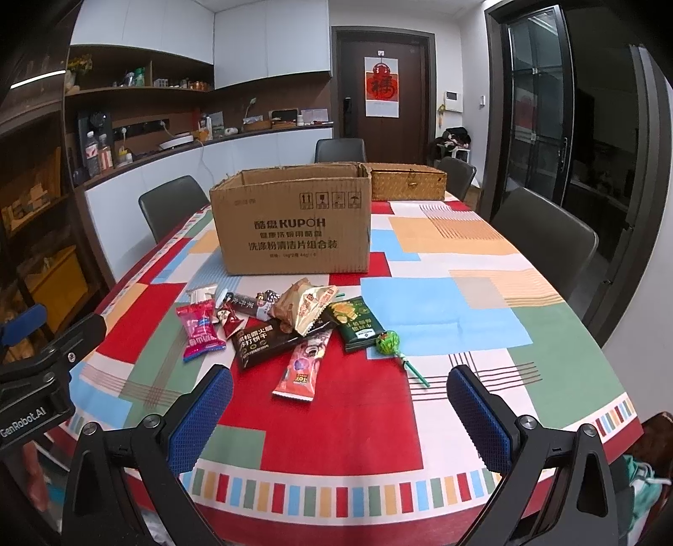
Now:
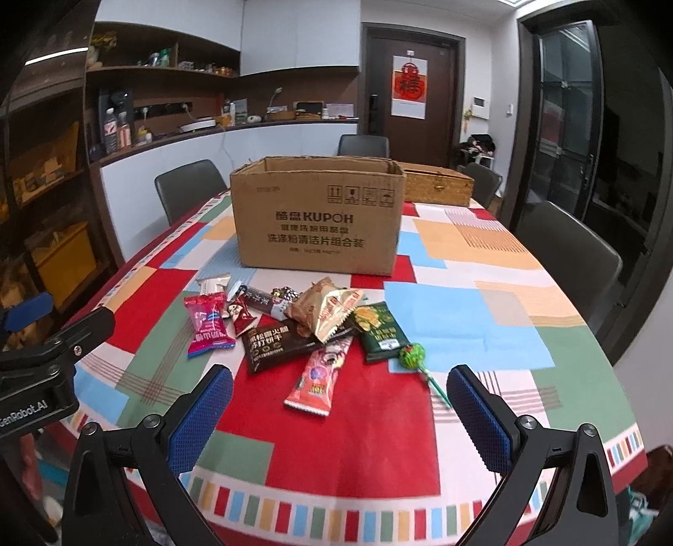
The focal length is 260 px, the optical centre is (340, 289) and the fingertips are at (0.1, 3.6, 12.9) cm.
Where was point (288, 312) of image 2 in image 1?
[271, 312]
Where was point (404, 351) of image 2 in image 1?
[379, 338]
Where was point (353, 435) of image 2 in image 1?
[337, 418]
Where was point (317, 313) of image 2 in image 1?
[296, 310]
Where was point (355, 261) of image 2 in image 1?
[331, 261]
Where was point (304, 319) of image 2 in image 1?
[285, 317]
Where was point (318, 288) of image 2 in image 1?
[295, 288]
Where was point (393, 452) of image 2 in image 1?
[375, 431]
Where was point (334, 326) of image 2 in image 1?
[312, 321]
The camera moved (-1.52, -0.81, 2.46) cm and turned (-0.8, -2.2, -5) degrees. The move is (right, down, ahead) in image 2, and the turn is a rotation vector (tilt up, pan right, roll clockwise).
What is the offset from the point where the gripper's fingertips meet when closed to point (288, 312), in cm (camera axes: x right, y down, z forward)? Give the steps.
Match in image 1: (271, 312)
Lens distortion: small
With the camera's turn undone = (271, 312) rotated by (0.8, 2.2, 5) degrees = (280, 303)
Parallax in y = 303 - 312 = -9 px, too small to triangulate
Estimated depth ≈ 27.9 cm
Right of the camera = (x - centre x) * depth / focal length = (288 - 340) * 27.9 / 260 = -5.6 cm
Down from the camera = (y - centre y) * depth / focal length = (312 - 289) * 27.9 / 260 = 2.5 cm
From the fingertips = (right, down, depth) - fingertips = (-5.6, 2.5, 27.9) - (0.1, 3.6, 12.9) = (-5.7, -1.1, 15.0) cm
Between the fingers? no
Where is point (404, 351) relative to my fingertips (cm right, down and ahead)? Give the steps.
Match in image 1: (379, 338)
Lens distortion: too large to triangulate
Estimated depth ≈ 24.2 cm
Right of the camera ≈ 6.2 cm
Down from the camera ≈ 6.0 cm
From the fingertips = (right, down, depth) - fingertips = (6.2, 6.0, 24.2) - (0.1, 3.6, 12.9) = (6.1, 2.4, 11.3) cm
Between the fingers? no
